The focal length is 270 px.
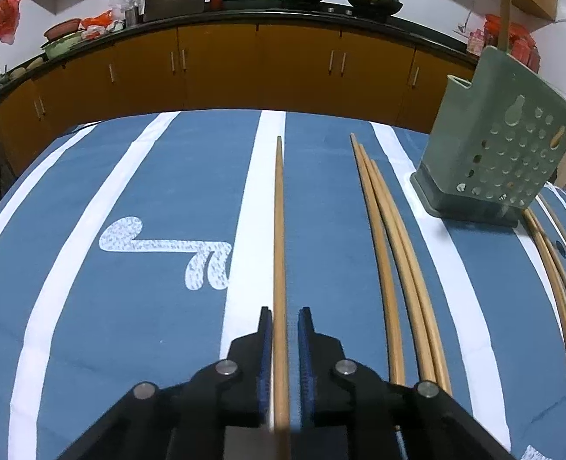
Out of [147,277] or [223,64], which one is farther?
[223,64]

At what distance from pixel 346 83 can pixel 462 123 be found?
1214 millimetres

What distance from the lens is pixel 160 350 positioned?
110 mm

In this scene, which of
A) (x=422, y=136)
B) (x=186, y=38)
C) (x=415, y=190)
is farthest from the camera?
(x=186, y=38)

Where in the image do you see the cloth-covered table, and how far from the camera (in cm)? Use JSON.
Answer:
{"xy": [111, 315], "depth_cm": 11.9}

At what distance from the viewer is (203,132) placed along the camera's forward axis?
25.9 cm

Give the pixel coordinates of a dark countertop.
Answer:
(242, 8)

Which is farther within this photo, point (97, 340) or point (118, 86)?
point (118, 86)

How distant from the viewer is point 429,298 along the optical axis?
0.444 feet

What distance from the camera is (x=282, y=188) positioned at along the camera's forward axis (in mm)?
196

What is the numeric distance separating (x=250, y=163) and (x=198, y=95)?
1.240 m

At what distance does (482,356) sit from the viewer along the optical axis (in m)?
0.112

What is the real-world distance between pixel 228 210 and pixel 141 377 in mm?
118

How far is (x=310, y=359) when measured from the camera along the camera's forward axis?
0.276 ft

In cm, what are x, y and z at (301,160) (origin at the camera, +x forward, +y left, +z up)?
(22.9, -1.6, 6.1)

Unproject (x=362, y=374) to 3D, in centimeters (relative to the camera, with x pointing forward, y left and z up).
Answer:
(7.2, -2.5, -4.5)

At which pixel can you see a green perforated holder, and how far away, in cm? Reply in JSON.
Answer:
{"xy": [499, 150], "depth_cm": 14.3}

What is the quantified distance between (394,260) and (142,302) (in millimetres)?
152

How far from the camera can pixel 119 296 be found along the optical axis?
0.419ft

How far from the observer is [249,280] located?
0.143 m
